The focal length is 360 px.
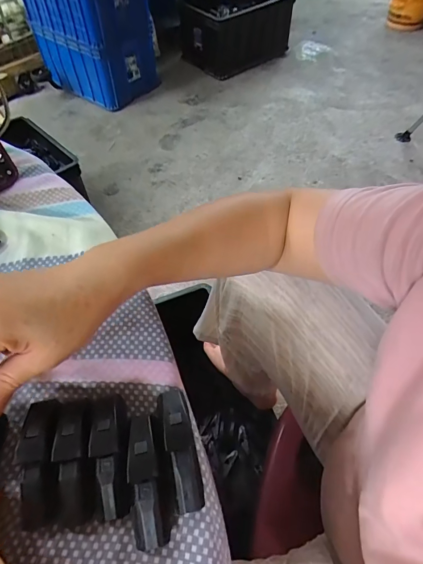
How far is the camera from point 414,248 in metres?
0.234

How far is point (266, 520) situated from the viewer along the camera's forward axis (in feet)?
1.672

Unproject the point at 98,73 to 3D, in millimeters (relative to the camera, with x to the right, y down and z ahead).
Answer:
(-629, -1162, 1995)

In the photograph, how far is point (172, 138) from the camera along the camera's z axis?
184.8cm

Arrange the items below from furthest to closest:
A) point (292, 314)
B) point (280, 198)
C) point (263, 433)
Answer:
point (263, 433), point (292, 314), point (280, 198)

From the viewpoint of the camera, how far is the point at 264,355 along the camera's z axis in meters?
0.435

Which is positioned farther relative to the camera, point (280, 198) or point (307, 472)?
point (307, 472)

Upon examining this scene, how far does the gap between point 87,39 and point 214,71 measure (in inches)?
31.39

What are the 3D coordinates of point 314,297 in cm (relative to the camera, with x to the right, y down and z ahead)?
(11.3, 1.7, 39.3)

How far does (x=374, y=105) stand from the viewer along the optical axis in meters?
2.163

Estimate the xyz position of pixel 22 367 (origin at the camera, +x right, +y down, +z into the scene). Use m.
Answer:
(-0.117, 0.053, 0.222)

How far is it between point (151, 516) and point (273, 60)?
8.503 feet

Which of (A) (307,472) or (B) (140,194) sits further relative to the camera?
(B) (140,194)

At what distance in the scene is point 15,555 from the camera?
20.5 cm

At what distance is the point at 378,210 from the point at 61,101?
236.8cm

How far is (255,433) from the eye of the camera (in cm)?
98.0

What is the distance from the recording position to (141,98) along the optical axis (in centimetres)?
208.8

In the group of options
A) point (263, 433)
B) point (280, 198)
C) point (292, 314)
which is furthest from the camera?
point (263, 433)

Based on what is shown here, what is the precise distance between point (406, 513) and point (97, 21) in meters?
2.289

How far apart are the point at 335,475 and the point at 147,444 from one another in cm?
24.9

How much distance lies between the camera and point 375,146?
1863 mm

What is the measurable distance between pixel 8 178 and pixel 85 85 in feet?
7.113

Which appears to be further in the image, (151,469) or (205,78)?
(205,78)
